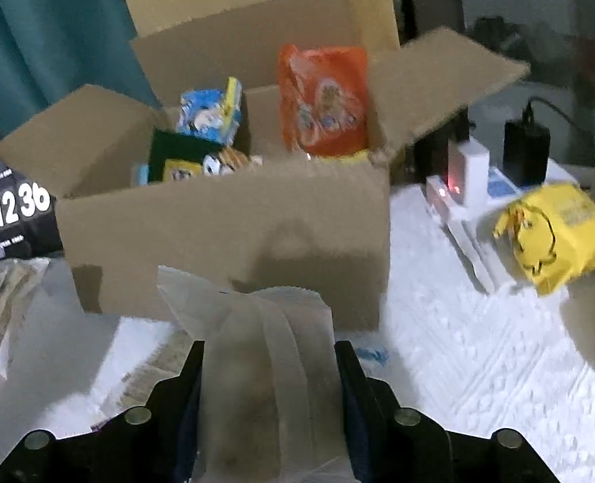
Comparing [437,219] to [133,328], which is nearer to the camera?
[133,328]

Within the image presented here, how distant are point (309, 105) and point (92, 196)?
24.8 cm

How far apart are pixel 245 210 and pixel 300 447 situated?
163mm

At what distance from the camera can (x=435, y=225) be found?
34.2cm

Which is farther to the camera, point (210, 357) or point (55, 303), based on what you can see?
point (55, 303)

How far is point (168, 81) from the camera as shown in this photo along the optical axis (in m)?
0.394

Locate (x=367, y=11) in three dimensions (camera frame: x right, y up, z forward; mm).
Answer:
(79, 248, 315)

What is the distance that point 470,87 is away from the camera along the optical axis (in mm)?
196

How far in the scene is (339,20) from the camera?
0.327m

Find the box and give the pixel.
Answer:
[218, 238]

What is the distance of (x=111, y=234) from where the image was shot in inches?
9.60

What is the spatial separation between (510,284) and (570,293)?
2.57 inches

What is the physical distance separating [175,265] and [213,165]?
10.1 cm

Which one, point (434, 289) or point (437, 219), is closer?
point (434, 289)

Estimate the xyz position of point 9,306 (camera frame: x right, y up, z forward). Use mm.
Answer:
(-169, -37, 153)

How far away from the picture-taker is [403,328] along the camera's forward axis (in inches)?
10.04

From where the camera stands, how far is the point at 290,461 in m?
0.077

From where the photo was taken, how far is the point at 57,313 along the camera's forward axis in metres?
0.328
